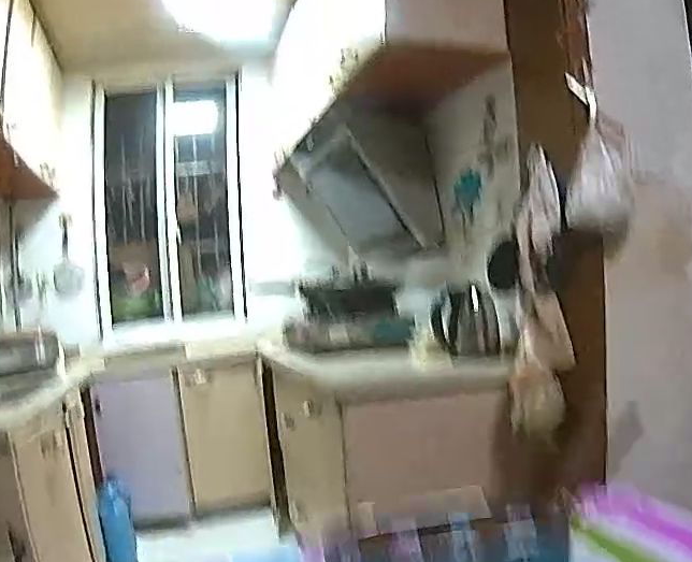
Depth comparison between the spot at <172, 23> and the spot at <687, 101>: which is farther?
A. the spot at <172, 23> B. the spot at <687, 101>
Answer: A
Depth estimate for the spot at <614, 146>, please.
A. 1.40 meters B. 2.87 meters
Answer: A
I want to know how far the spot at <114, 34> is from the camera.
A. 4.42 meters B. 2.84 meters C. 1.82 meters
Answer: B
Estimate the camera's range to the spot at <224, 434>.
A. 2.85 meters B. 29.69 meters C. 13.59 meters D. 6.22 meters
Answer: A
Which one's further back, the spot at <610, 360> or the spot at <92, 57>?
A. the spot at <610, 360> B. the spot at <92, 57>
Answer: B
